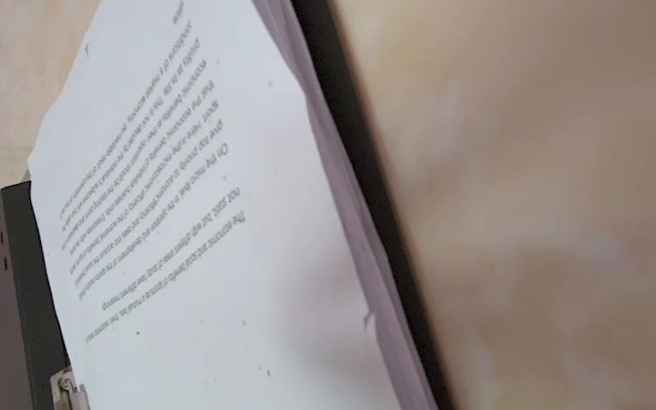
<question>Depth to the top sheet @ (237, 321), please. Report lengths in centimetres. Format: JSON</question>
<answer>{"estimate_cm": 14}</answer>
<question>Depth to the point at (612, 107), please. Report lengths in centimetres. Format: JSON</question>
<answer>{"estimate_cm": 8}</answer>
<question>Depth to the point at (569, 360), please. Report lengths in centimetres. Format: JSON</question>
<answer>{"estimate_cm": 9}</answer>
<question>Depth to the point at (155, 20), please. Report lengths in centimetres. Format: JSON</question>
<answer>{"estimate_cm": 17}</answer>
